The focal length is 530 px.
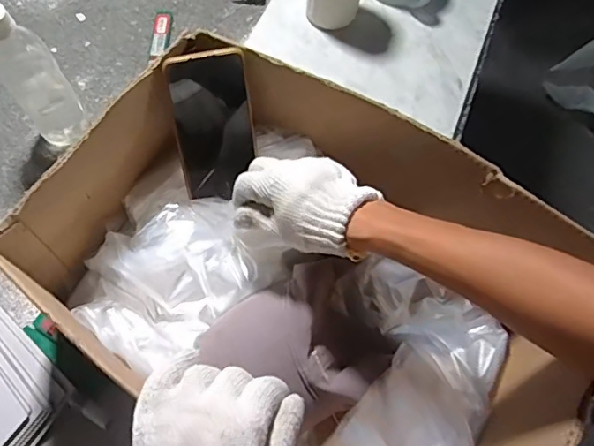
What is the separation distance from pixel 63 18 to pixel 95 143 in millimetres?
418

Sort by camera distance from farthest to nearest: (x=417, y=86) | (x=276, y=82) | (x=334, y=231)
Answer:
(x=417, y=86) > (x=276, y=82) > (x=334, y=231)

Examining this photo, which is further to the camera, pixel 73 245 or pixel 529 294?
pixel 73 245

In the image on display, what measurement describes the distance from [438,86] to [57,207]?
0.524 metres

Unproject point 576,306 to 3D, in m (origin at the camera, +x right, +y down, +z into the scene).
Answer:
(0.164, 0.047, 0.345)

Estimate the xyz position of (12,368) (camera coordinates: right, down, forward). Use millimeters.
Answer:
(-292, 150, 522)

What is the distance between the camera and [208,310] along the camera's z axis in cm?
51.7

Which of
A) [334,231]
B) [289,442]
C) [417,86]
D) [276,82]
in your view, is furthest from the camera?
[417,86]

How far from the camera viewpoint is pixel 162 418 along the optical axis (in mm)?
330

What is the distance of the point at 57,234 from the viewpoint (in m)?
0.470

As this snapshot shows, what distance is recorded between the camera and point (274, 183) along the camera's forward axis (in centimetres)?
45.4

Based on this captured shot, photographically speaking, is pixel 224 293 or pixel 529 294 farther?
pixel 224 293

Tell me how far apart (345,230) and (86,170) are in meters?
0.230

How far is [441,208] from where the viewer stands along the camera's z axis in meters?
0.508

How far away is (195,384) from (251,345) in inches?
5.07

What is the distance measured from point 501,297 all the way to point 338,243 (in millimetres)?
121

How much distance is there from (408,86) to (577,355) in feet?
1.498

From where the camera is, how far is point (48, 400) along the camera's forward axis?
514 mm

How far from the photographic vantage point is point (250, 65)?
1.570ft

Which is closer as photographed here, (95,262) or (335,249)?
(335,249)

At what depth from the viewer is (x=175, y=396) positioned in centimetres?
34.0

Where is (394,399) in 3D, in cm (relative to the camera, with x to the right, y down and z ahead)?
(8.1, 15.3, 49.4)

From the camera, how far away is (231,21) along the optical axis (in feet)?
2.502
